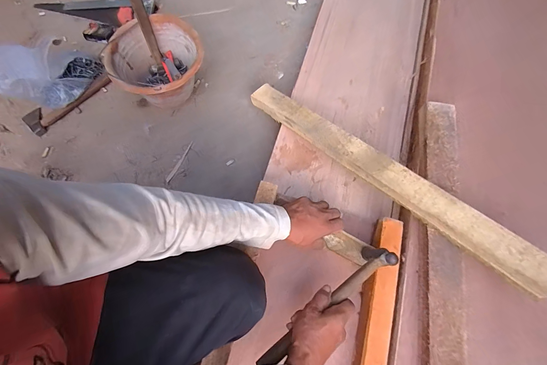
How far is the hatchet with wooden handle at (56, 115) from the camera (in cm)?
84.7
